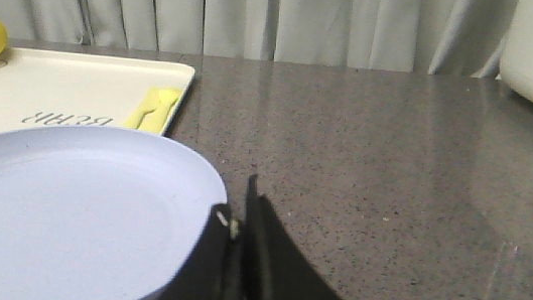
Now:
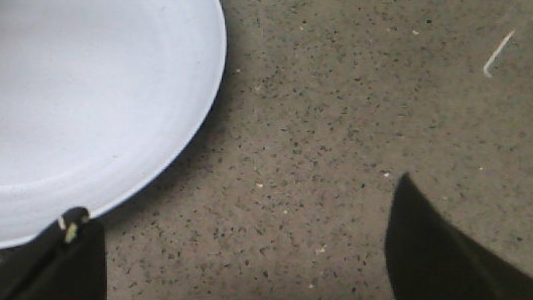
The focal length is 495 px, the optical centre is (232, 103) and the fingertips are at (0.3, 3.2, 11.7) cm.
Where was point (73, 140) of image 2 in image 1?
[90, 281]
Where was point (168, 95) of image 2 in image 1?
[176, 250]
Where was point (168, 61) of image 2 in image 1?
[177, 229]
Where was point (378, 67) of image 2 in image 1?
[358, 241]
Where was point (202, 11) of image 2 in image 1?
[207, 193]
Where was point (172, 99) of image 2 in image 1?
[180, 252]
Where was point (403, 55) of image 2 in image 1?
[378, 234]
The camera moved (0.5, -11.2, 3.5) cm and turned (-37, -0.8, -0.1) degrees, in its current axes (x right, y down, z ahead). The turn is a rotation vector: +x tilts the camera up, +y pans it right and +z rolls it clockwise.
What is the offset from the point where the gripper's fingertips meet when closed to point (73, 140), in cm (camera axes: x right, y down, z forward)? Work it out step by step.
Same point in image 1: (90, 281)
Lens distortion: small
Without the rotation = (90, 281) rotated by (37, 0.8, 0.1) degrees = (100, -51)
Parallax in y = -51 − 140 = -191 px
Pixels from centre = -51 − 103 = -154 px
Depth = (focal length × move down − pixels from centre × move ahead) ÷ parallax = (495 × (-11.2) − (-154) × 3.5) ÷ (-191) = (-5544 − (-539)) ÷ (-191) = -5005 ÷ (-191) = 26.2 cm
Right of the camera = (x − centre x) × depth ÷ focal length = (73 − 232) × 26.2 ÷ 495 = -8.4 cm
Down from the camera = (y − centre y) × depth ÷ focal length = (140 − 103) × 26.2 ÷ 495 = 2.0 cm
Offset = (right, down, depth) − fingertips = (-8.4, 2.0, 26.2) − (0.3, 3.2, 11.7) = (-8.7, -1.2, 14.5) cm
Would the fingertips close on that exact spot? no
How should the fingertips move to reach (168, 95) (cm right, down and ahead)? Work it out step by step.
Same point in image 1: (176, 250)
Lens distortion: small
Without the rotation = (176, 250) rotated by (37, 0.8, 0.1) degrees = (182, -82)
Parallax in y = -82 − 95 = -177 px
Pixels from centre = -82 − 103 = -185 px
Depth = (focal length × move down − pixels from centre × move ahead) ÷ parallax = (495 × (-11.2) − (-185) × 3.5) ÷ (-177) = (-5544 − (-647.5)) ÷ (-177) = -4896.5 ÷ (-177) = 27.7 cm
Right of the camera = (x − centre x) × depth ÷ focal length = (168 − 232) × 27.7 ÷ 495 = -3.6 cm
Down from the camera = (y − centre y) × depth ÷ focal length = (95 − 103) × 27.7 ÷ 495 = -0.4 cm
Offset = (right, down, depth) − fingertips = (-3.6, -0.4, 27.7) − (0.3, 3.2, 11.7) = (-3.9, -3.6, 16.0) cm
Would the fingertips close on that exact spot? no
